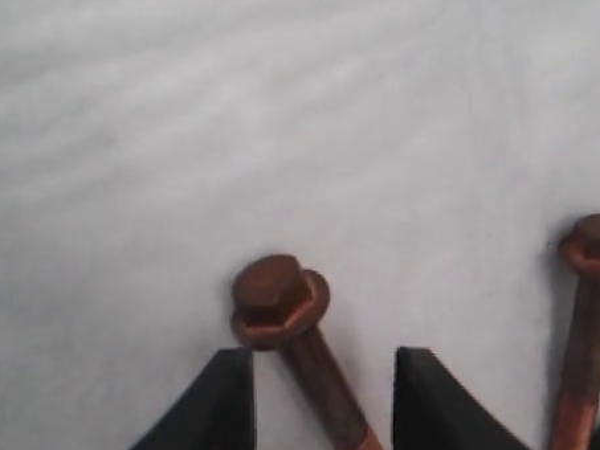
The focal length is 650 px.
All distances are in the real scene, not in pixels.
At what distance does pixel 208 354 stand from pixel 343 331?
2.9cm

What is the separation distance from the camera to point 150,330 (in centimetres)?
12.7

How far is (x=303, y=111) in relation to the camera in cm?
12.2

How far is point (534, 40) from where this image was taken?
13.2cm

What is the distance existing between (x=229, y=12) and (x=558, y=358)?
116mm

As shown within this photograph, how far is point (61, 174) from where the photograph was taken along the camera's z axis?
114 millimetres

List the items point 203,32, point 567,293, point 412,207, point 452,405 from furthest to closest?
point 567,293, point 412,207, point 203,32, point 452,405

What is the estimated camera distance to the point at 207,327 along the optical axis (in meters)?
0.131

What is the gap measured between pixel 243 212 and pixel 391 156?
0.032 meters

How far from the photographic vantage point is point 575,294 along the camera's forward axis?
6.24 inches

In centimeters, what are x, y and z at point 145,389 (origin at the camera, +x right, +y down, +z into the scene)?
(-3.1, 3.3, 13.1)

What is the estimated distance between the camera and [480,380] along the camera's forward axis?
158 millimetres

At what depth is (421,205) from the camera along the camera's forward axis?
0.449 ft

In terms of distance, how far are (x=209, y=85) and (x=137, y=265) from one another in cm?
3.6

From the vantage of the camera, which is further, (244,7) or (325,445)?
(325,445)

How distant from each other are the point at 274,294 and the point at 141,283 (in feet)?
0.086

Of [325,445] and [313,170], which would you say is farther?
[325,445]

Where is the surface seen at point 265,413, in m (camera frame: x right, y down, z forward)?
(-0.007, 0.041, 0.142)

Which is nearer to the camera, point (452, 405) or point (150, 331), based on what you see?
point (452, 405)

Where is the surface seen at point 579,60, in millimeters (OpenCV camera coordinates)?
(59, -35, 137)

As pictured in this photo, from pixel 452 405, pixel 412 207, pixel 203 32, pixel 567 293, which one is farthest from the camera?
pixel 567 293

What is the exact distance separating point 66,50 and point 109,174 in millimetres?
21

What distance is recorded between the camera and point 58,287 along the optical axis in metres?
0.120
